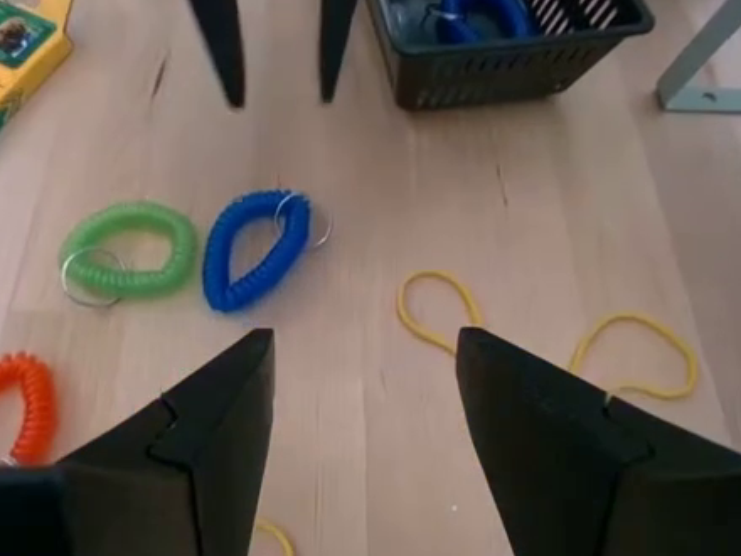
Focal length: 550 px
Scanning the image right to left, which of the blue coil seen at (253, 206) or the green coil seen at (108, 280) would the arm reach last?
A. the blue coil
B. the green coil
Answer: B. the green coil
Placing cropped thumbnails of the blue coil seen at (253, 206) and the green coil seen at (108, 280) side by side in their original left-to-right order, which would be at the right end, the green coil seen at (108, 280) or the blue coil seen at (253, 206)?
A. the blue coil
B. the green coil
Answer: A. the blue coil
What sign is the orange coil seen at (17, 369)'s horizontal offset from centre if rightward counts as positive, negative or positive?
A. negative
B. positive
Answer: A. negative
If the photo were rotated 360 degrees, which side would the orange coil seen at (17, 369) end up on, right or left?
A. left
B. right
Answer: A. left
